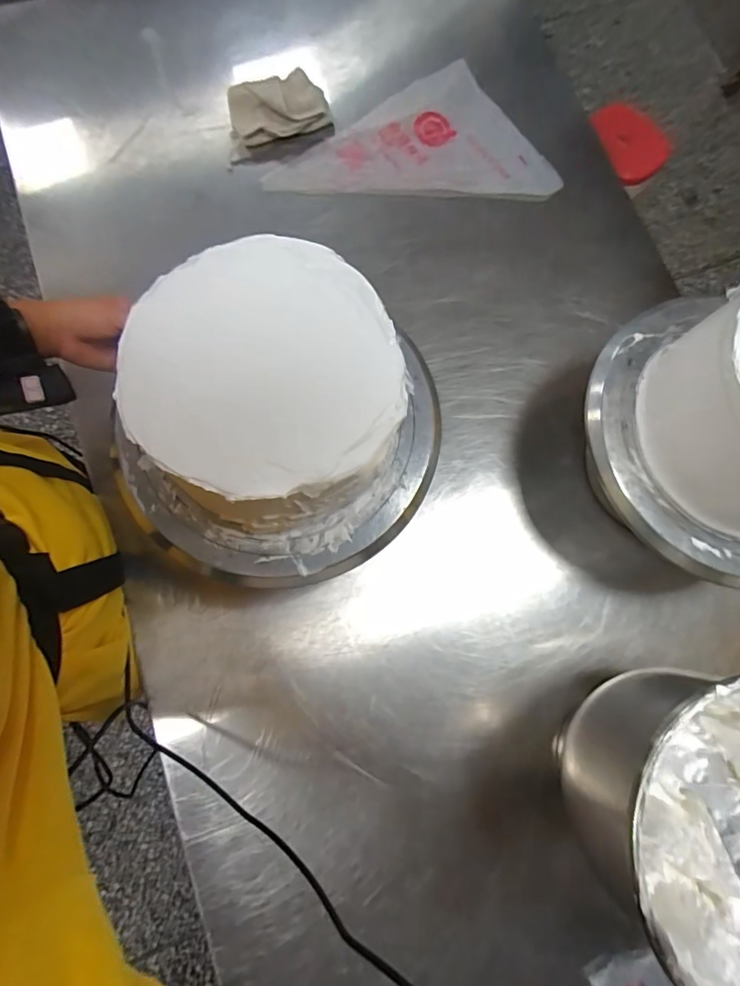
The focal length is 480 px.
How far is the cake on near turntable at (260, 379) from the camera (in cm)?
38.7
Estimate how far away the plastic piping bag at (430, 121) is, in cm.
67.9
